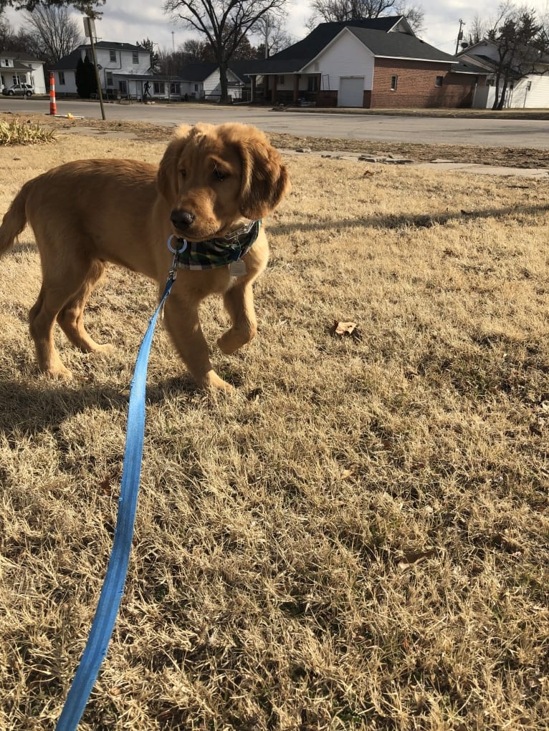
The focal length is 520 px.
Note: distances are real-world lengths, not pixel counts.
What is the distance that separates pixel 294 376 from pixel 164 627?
1.72 m

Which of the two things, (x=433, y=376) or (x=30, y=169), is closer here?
(x=433, y=376)

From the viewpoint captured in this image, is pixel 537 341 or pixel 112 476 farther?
pixel 537 341

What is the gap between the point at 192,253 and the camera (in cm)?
257

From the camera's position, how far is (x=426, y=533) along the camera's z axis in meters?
2.07

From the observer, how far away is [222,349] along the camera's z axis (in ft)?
10.6

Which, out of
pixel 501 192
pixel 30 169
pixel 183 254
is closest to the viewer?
pixel 183 254

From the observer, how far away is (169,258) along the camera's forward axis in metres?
2.82

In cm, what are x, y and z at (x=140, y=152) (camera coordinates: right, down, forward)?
(-300, -476, 1162)

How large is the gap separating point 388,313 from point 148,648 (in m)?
2.94

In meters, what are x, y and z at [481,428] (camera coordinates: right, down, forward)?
(1.06, 0.32, 2.66)

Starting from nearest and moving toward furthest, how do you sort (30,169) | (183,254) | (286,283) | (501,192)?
(183,254) → (286,283) → (501,192) → (30,169)

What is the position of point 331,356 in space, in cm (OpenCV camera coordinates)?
(38, -6, 345)

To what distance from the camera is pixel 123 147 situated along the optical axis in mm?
12750

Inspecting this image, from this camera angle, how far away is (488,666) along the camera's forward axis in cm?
156

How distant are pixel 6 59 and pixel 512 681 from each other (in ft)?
300

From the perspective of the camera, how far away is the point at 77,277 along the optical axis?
311 centimetres

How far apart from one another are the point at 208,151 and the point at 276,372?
52.4 inches

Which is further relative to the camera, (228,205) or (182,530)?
(228,205)

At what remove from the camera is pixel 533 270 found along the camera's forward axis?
15.4 feet

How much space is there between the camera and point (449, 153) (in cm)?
1279

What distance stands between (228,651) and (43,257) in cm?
253

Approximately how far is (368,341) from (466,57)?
218ft
